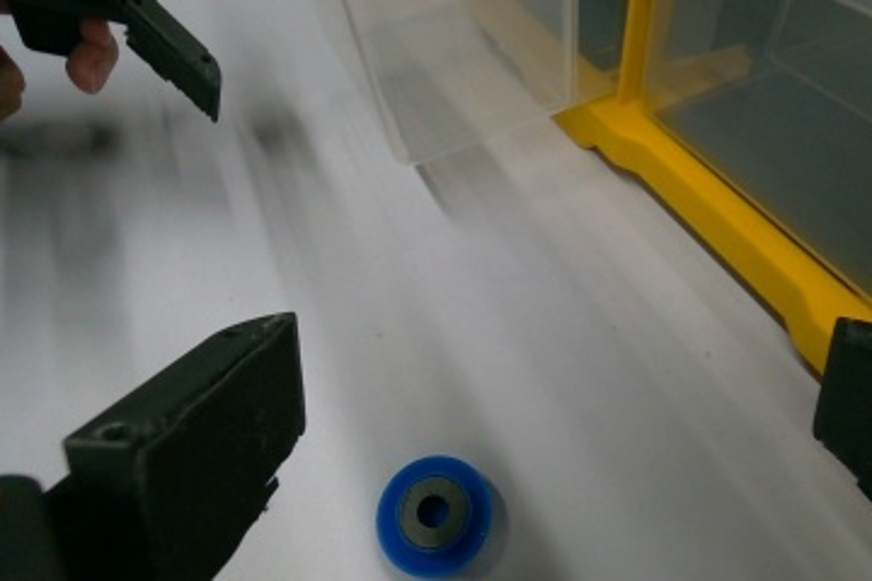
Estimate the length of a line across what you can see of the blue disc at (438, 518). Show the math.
Real span: about 2.9 cm
Edge pixels: (384, 491), (484, 541)
Span in the image = sqrt((484 - 384)^2 + (541 - 491)^2) = 112 px
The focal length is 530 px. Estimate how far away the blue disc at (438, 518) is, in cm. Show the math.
Distance = focal length * real span / span in the image = 530 * 2.9 / 112 = 13.7 cm
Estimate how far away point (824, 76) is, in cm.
13.0
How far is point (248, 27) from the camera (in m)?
0.314
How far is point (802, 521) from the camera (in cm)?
13.4
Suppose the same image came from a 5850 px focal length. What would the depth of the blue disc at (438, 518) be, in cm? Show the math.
Distance = focal length * real span / span in the image = 5850 * 2.9 / 112 = 151.5 cm
